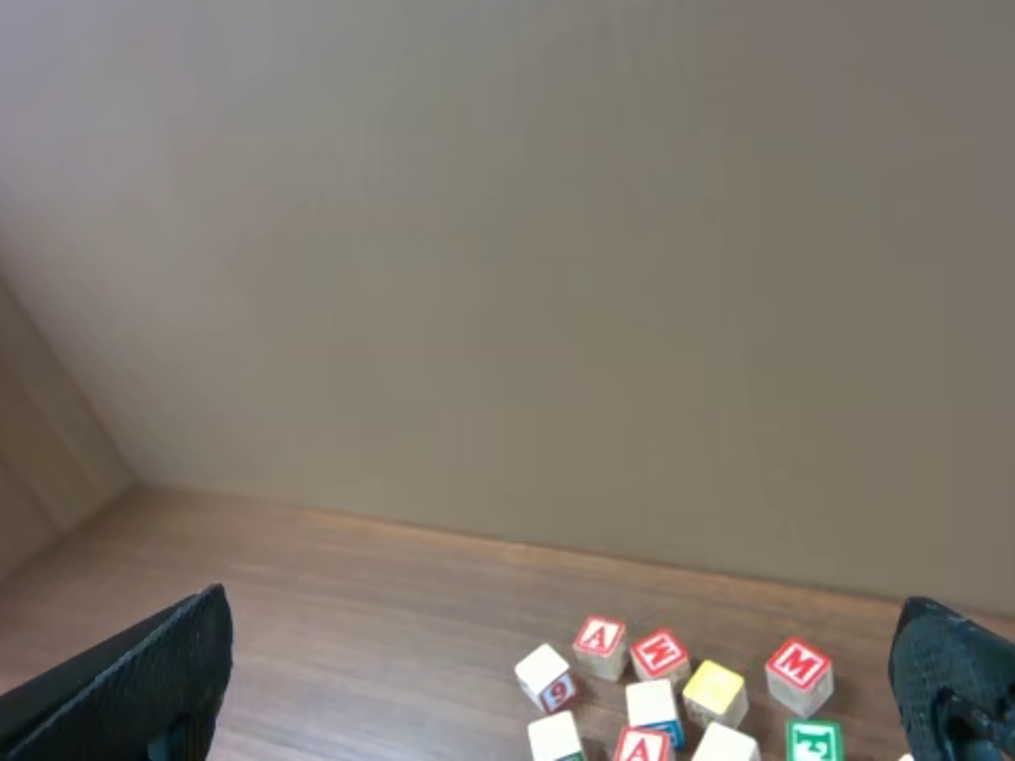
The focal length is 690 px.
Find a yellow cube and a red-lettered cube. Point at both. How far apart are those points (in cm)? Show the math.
Yellow cube: at (711, 696), depth: about 43.8 cm
Red-lettered cube: at (796, 666), depth: about 44.1 cm
Difference in the image plane: about 5.8 cm
Depth difference = 44.1 - 43.8 = 0.3 cm
Total distance = sqrt(difference in the image plane^2 + depth difference^2) = sqrt(5.8^2 + 0.3^2) = 5.8 cm
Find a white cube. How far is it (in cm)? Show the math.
Position in the image: (548, 685)
Edge pixels: (526, 658), (568, 700)
Size in pixels = sqrt((568 - 526)^2 + (700 - 658)^2) = 59 px
Physical size: about 4.1 cm
Distance from the camera = focal length * physical size / size in pixels = 690 * 4.1 / 59 = 47.9 cm
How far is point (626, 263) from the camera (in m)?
0.448
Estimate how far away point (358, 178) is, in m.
0.503
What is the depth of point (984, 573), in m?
0.462
